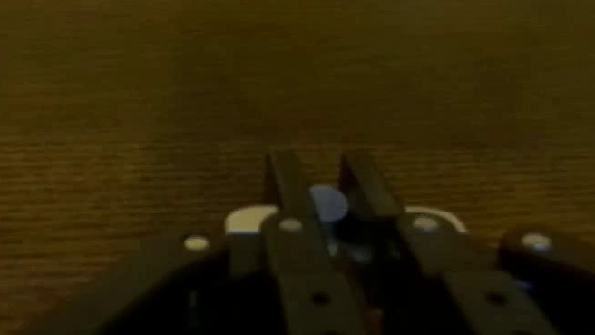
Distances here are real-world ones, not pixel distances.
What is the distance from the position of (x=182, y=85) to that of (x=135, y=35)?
29 mm

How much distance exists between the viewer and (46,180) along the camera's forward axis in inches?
6.57

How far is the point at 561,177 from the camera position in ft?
0.660

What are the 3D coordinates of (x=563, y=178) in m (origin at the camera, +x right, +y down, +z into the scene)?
(0.074, 0.003, 0.201)

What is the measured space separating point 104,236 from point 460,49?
0.142m

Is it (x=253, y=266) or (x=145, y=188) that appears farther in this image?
(x=145, y=188)

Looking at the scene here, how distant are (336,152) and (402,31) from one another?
0.230ft

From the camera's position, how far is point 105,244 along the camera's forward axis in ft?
0.516

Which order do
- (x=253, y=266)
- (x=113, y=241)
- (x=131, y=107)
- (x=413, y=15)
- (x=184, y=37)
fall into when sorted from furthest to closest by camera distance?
1. (x=413, y=15)
2. (x=184, y=37)
3. (x=131, y=107)
4. (x=113, y=241)
5. (x=253, y=266)

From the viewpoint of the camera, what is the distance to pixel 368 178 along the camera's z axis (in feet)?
0.512

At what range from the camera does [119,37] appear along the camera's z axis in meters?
0.211

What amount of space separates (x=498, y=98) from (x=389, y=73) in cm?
3.5

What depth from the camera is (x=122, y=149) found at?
17.9cm

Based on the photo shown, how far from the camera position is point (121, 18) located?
0.716 feet

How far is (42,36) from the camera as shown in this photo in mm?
205

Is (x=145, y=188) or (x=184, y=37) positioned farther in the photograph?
(x=184, y=37)

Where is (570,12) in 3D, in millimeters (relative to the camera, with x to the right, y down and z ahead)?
(102, -59, 266)

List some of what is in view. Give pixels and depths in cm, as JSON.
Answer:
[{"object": "small round knob", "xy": [328, 204], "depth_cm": 15.2}, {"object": "bottom drawer", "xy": [51, 64], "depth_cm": 19.7}]
